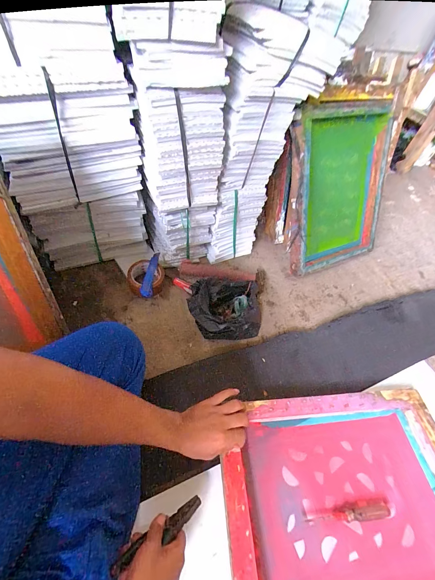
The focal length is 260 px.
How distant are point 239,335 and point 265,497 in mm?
333

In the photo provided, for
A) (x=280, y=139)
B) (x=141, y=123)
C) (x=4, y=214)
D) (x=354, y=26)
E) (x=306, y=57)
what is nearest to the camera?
(x=4, y=214)

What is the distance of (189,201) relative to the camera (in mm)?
643

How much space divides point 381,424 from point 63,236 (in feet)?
2.95

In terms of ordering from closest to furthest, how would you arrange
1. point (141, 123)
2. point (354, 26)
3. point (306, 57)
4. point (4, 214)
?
point (4, 214)
point (306, 57)
point (141, 123)
point (354, 26)

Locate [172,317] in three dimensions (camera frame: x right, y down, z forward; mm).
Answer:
(-124, 75, 717)

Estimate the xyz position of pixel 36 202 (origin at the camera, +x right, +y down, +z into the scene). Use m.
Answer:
(-0.400, -0.193, 0.574)

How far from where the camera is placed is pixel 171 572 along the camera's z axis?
0.35 metres

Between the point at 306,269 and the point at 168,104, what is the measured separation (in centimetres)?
59.0

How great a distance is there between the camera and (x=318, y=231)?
84.0 cm

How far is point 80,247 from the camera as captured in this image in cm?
72.7

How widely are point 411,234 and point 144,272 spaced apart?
102.5 centimetres

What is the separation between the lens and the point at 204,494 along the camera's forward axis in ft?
1.58

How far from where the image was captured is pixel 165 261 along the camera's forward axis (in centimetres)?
78.2

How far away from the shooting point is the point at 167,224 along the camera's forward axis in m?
0.69

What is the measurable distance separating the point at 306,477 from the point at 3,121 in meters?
0.87

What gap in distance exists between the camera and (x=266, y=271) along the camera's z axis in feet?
2.80

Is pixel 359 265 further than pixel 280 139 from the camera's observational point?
Yes

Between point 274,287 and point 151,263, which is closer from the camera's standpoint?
point 151,263

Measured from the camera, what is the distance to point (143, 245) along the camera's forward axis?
805 millimetres

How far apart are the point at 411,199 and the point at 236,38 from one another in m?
1.10

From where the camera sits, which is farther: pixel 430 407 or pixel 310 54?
pixel 430 407

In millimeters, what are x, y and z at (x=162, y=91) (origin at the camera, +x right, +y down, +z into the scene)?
(-98, -350, 457)
